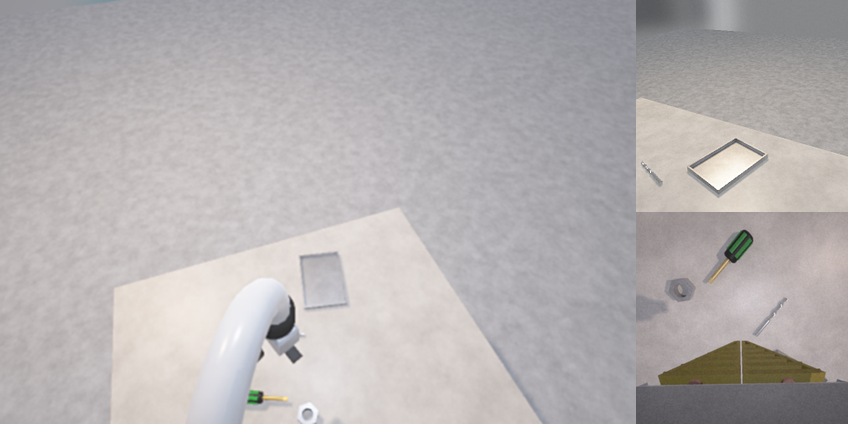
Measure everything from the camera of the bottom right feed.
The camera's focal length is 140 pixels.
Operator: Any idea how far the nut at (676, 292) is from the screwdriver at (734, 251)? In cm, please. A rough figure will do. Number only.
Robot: 13
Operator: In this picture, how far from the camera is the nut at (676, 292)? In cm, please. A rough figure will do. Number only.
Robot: 25
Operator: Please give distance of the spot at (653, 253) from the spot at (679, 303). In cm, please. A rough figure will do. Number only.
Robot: 9
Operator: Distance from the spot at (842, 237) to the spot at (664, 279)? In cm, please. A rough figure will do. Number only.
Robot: 33
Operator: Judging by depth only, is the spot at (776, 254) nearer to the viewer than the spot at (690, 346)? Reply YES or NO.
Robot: YES.
